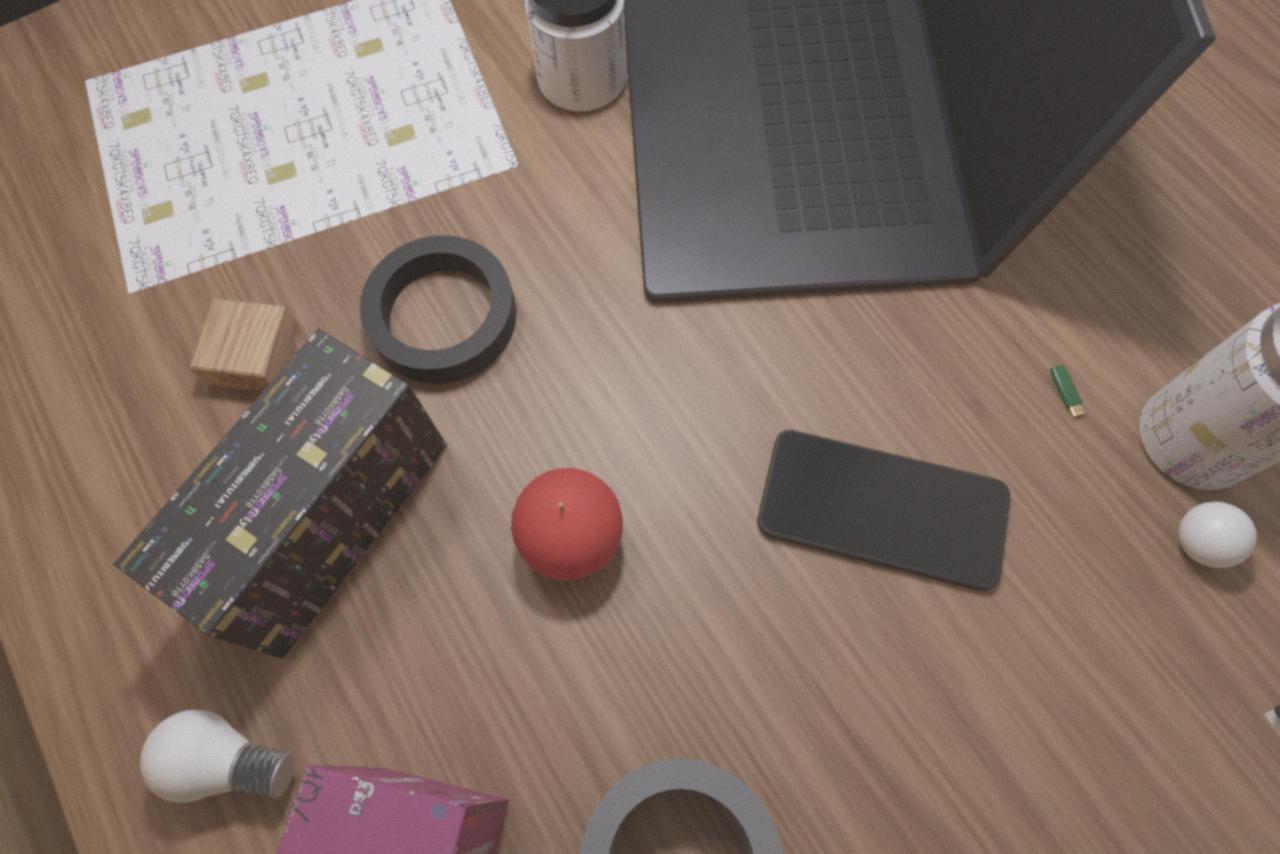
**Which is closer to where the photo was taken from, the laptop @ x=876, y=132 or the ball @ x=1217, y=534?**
ball

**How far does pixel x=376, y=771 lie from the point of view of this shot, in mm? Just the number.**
474

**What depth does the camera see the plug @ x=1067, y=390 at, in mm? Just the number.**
596

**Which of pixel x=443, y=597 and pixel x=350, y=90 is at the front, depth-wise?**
pixel x=443, y=597

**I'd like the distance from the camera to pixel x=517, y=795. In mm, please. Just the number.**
516

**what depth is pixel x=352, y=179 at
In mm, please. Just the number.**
676

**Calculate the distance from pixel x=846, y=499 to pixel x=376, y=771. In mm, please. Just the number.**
319

